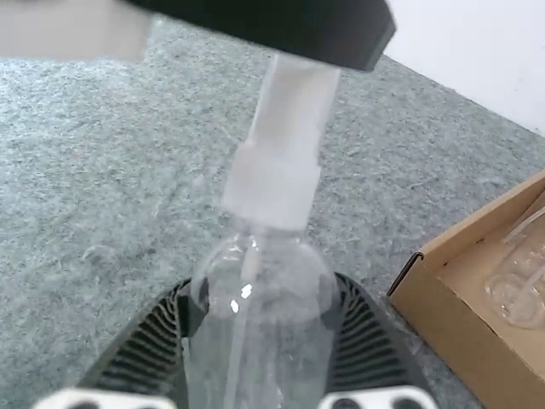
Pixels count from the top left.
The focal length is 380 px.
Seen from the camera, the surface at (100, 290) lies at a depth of 221 mm.
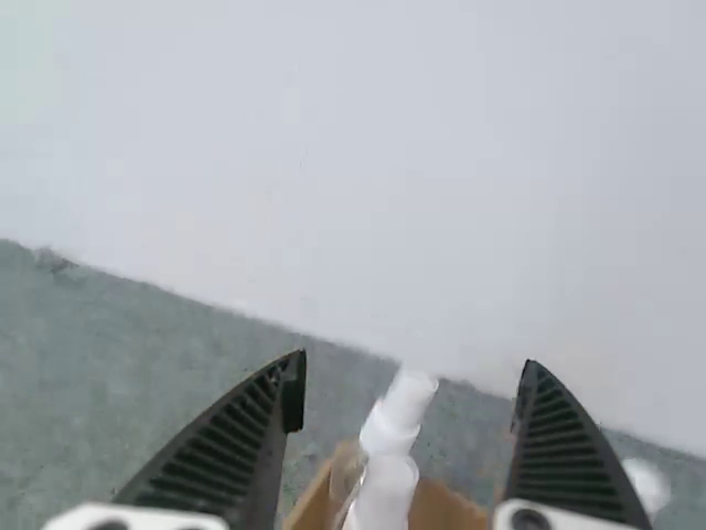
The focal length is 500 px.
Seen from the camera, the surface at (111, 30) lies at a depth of 362 mm.
